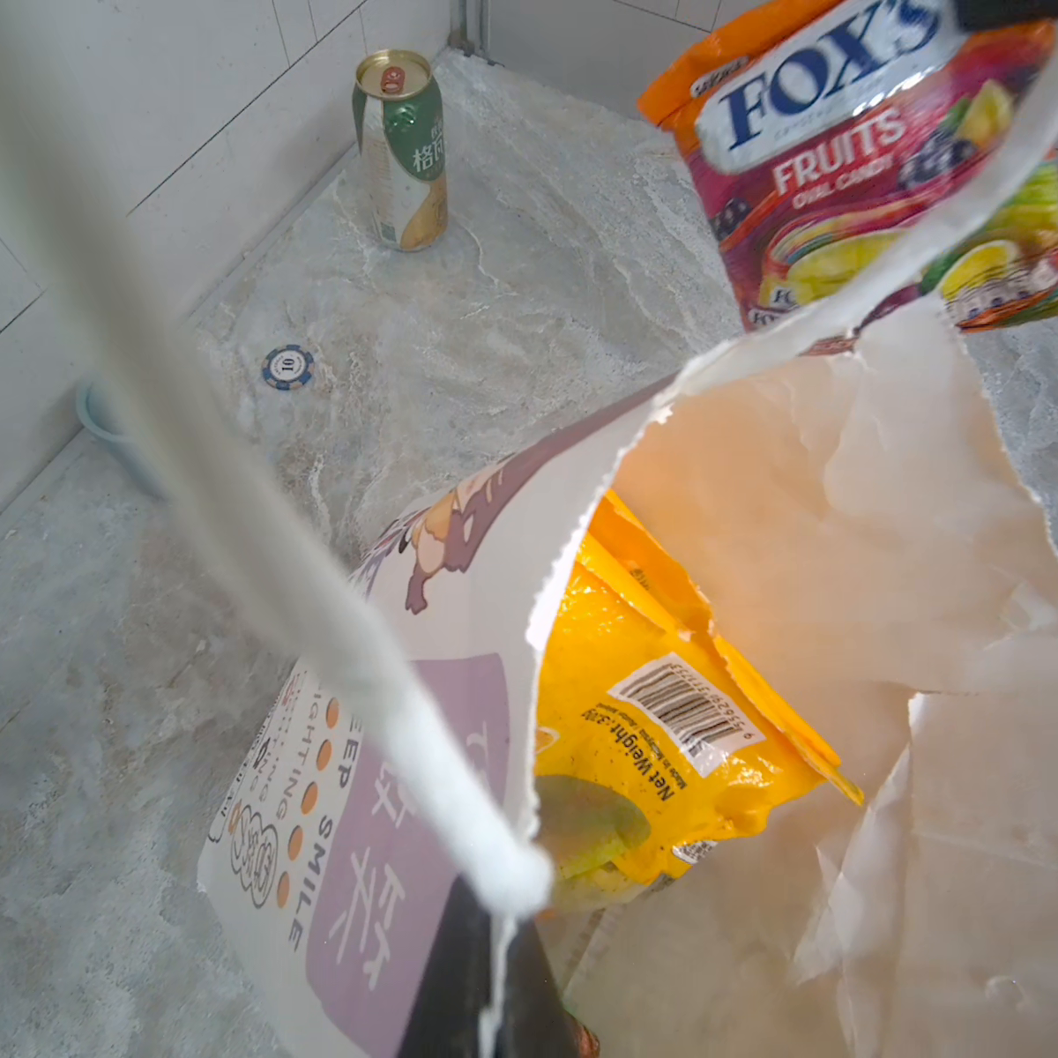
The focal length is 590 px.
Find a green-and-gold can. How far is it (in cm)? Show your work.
Pixel: (397, 97)
Endpoints: (362, 155), (445, 143)
Apparent span = sqrt((445 - 362)^2 + (155 - 143)^2) = 84 px
Actual span ≈ 6.5 cm
Depth = focal length * actual span / apparent span = 590 * 6.5 / 84 = 45.7 cm
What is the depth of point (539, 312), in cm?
49.8
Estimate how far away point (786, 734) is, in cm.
18.1
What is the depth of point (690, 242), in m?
0.531
